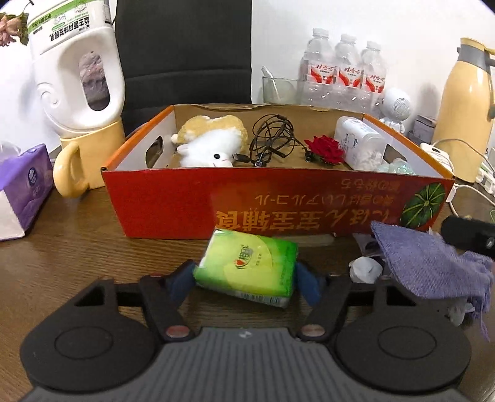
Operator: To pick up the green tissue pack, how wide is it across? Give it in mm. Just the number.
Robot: 59
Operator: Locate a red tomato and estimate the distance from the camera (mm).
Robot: can't see any red tomato
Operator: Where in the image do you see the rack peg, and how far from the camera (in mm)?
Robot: not in frame
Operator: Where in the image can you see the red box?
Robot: (x=192, y=203)
